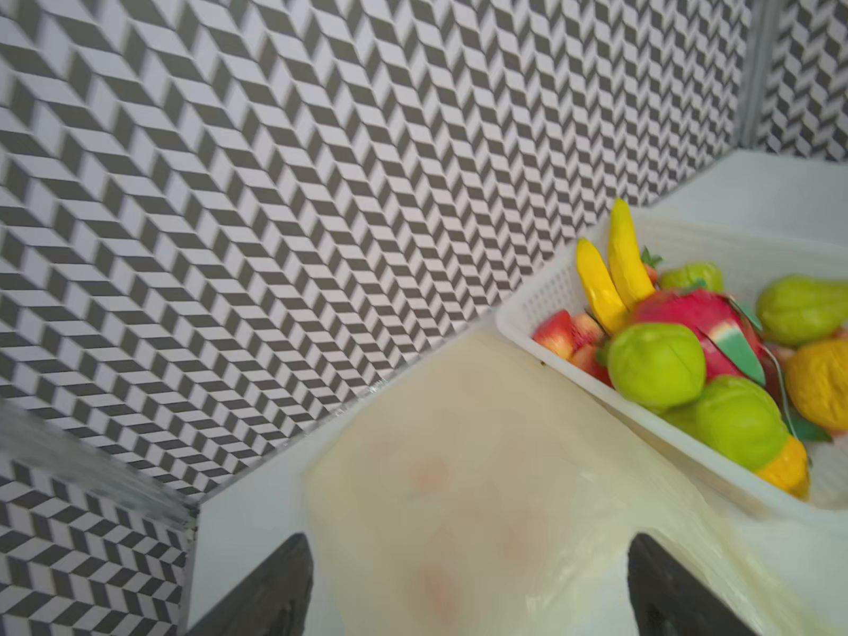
Query: Using clock directions with 12 straight ahead, is the bumpy green fruit seen at <655, 354> nearer 3 o'clock or 9 o'clock for someone behind the camera facing the same way?
[1] 3 o'clock [2] 9 o'clock
Result: [1]
Query: Taking x to grow rightward, would the offset dx = x_centre - x_object for the bumpy green fruit seen at <655, 354> be positive or negative?
[1] negative [2] positive
Result: [1]
